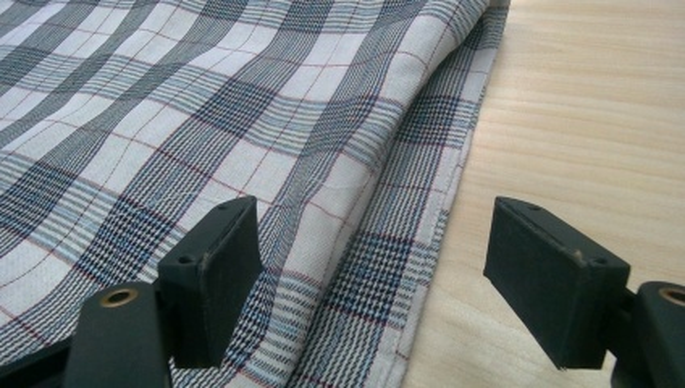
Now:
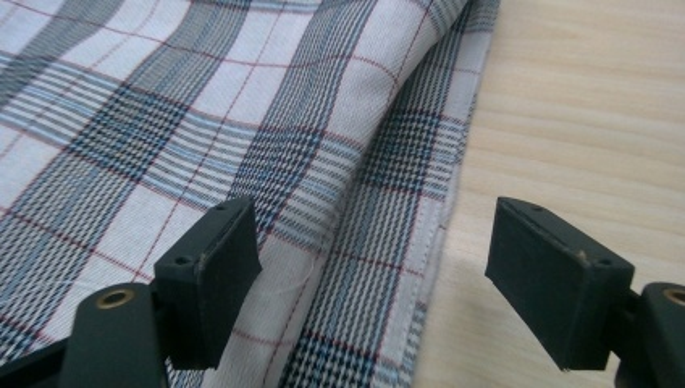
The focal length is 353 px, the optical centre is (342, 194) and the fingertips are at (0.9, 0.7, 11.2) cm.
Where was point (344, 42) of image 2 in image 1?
[391, 44]
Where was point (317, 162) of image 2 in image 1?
[372, 114]
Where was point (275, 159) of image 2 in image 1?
[342, 116]
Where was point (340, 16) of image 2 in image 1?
[387, 30]
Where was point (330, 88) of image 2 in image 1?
[381, 71]
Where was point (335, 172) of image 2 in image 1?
[385, 119]
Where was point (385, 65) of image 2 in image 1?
[419, 56]
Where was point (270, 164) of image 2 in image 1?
[338, 119]
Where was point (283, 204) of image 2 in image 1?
[349, 137]
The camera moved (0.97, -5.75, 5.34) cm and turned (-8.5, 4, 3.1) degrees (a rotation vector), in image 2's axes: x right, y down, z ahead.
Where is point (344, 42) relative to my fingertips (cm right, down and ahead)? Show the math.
Match in image 1: (391, 44)
Lens distortion: small
Corrected for the turn = (391, 44) rotated by (8.5, -4, -3.1) degrees = (359, -23)
Disparity in y = -23 - 42 = -65 px
Pixels from centre = -23 - 194 = -217 px
Depth = (focal length * move down - pixels from centre * move ahead) / disparity = (353 * (-5.75) - (-217) * 5.34) / (-65) = (-2029.75 - (-1158.78)) / (-65) = -870.97 / (-65) = 13.4 cm
Right of the camera = (x - centre x) * depth / focal length = (344 - 342) * 13.4 / 353 = 0.1 cm
Down from the camera = (y - centre y) * depth / focal length = (42 - 194) * 13.4 / 353 = -5.8 cm
From the fingertips = (right, down, depth) - fingertips = (0.1, -5.8, 13.4) - (0.9, 0.7, 11.2) = (-0.8, -6.5, 2.2) cm
Between the fingers? no
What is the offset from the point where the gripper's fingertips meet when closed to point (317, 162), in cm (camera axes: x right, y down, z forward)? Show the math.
Match in image 1: (372, 114)
Lens distortion: small
Corrected for the turn = (372, 114) rotated by (8.5, -4, -3.1) degrees = (342, 56)
Disparity in y = 56 - 162 = -106 px
Pixels from centre = 56 - 194 = -138 px
Depth = (focal length * move down - pixels from centre * move ahead) / disparity = (353 * (-5.75) - (-138) * 5.34) / (-106) = (-2029.75 - (-736.92)) / (-106) = -1292.83 / (-106) = 12.2 cm
Right of the camera = (x - centre x) * depth / focal length = (317 - 342) * 12.2 / 353 = -0.9 cm
Down from the camera = (y - centre y) * depth / focal length = (162 - 194) * 12.2 / 353 = -1.1 cm
From the fingertips = (right, down, depth) - fingertips = (-0.9, -1.1, 12.2) - (0.9, 0.7, 11.2) = (-1.8, -1.8, 1.0) cm
Between the fingers? maybe
